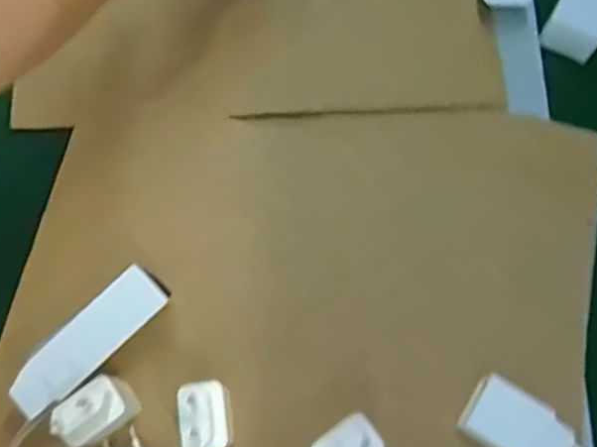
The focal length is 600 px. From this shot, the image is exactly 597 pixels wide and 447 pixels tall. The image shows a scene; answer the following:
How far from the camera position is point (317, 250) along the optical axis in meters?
0.499

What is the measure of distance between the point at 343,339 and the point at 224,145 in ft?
0.597

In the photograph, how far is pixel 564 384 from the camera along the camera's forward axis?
1.398 feet

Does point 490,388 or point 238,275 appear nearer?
point 490,388

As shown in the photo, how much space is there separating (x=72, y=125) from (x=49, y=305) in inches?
5.46

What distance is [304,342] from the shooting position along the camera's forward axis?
0.484m

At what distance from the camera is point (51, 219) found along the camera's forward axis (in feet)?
1.439

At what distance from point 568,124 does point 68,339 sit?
0.400 m

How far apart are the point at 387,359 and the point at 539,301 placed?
0.123m

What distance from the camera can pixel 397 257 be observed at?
49.8 cm

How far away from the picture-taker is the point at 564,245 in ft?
1.520

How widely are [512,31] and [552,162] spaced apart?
114 millimetres

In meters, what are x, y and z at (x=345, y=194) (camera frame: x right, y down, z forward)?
(0.039, -0.024, 0.498)

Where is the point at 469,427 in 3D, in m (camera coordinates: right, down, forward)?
(0.105, 0.125, 0.372)

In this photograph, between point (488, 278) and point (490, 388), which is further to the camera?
point (488, 278)

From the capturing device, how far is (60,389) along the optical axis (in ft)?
1.191

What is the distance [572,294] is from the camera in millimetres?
452

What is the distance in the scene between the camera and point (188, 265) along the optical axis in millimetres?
475

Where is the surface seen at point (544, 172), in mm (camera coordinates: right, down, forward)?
(193, -40, 477)

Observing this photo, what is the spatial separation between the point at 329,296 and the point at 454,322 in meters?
0.100
